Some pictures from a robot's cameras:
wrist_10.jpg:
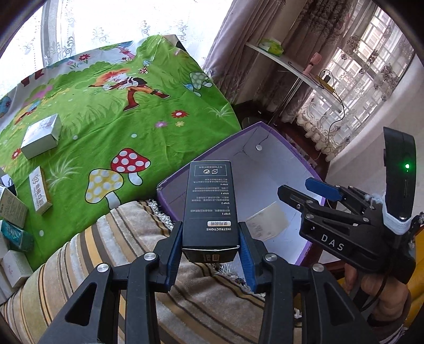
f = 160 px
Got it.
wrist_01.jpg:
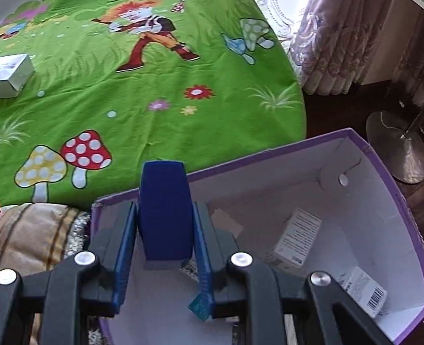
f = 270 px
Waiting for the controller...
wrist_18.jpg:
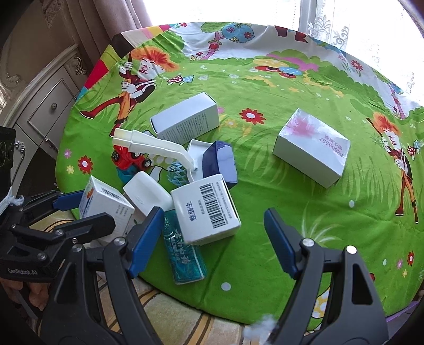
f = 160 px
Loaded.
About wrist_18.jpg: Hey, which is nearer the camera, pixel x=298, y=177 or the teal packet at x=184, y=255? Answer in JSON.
{"result": "teal packet at x=184, y=255"}
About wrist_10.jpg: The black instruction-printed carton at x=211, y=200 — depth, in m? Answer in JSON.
{"result_m": 0.119}
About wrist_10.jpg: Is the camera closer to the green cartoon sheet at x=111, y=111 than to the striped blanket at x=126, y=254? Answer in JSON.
{"result": false}
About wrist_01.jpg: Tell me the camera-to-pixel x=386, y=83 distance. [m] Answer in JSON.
{"result_m": 1.244}
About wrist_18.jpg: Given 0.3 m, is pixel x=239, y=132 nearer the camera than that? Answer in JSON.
{"result": true}
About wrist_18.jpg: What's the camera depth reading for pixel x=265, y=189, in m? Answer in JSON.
{"result_m": 0.176}
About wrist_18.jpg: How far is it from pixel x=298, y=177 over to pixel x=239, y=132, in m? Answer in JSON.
{"result_m": 0.100}
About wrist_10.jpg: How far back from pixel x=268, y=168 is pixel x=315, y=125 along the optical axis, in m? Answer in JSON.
{"result_m": 0.871}
